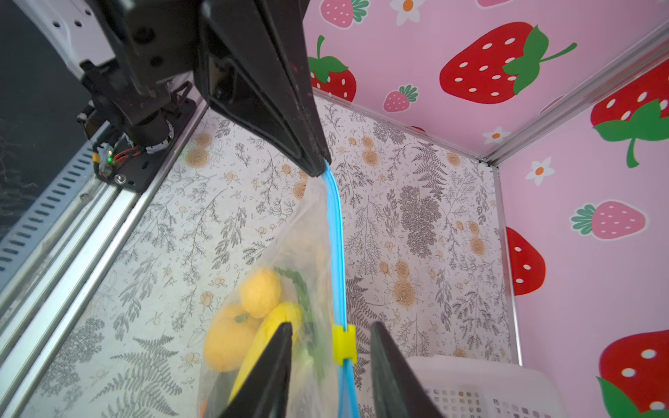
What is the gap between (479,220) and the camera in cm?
55.8

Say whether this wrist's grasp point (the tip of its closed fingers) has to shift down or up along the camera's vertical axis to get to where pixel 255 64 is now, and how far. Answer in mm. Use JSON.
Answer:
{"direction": "up", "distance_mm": 106}

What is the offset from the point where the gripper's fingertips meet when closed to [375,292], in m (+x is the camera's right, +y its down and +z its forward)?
(0.081, 0.103, 0.333)

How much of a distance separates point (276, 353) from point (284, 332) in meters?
0.010

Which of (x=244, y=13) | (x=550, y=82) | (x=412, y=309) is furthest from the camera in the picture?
(x=550, y=82)

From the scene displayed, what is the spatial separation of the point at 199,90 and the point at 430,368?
0.372m

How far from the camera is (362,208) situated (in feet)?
1.599

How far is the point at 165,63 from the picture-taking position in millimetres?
112

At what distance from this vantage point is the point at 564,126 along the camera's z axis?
524 millimetres

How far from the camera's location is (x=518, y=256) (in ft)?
1.783

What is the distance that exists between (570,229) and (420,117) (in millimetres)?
395

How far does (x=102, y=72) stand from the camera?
28.5cm

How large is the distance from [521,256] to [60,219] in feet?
2.826

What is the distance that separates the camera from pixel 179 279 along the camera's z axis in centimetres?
35.8

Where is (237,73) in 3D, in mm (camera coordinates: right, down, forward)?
(-47, -62, 119)

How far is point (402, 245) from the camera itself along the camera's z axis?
0.480 m

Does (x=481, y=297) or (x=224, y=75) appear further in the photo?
(x=481, y=297)

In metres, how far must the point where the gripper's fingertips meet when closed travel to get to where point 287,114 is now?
0.094

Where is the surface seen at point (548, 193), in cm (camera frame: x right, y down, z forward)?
(48.4, -1.9, 51.9)

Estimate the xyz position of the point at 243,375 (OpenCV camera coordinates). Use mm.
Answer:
(-107, 198, 287)

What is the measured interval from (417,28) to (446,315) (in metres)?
0.531

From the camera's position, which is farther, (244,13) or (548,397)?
(548,397)

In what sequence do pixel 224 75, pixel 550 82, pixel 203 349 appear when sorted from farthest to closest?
pixel 550 82
pixel 203 349
pixel 224 75

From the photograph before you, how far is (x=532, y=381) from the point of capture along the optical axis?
0.337m

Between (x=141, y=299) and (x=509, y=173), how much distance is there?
0.829m

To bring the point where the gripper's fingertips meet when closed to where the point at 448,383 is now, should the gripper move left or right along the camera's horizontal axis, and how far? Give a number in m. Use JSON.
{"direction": "right", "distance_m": 0.195}
